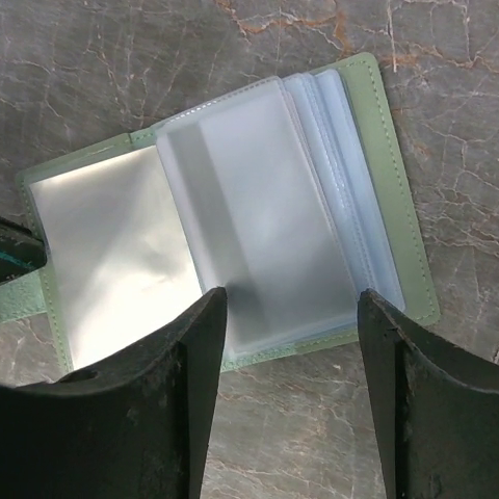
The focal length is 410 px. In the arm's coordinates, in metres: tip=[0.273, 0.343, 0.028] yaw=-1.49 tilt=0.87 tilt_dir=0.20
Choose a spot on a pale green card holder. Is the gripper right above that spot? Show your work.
Pale green card holder: at (359, 70)
Spot straight below the gripper: (293, 296)
Gap right in the image ≈ 0.026 m
Gap up in the image ≈ 0.086 m
Image right, in the arm's axes = (cos(yaw), sin(yaw)) = (cos(-1.49), sin(-1.49)) = (0.081, -0.997)
Image up, in the arm's axes = (-sin(yaw), cos(yaw)) = (0.997, 0.081)
Move = gap right * image right + gap up * image up = 0.026 * (0.081, -0.997) + 0.086 * (0.997, 0.081) = (0.088, -0.019) m
Goal = tip + move = (0.273, 0.343) + (0.088, -0.019) = (0.361, 0.324) m
Length of the move = sqrt(0.088^2 + (-0.019)^2) = 0.090 m
Lined up (within 0.02 m)? 0.090 >= 0.02, so no
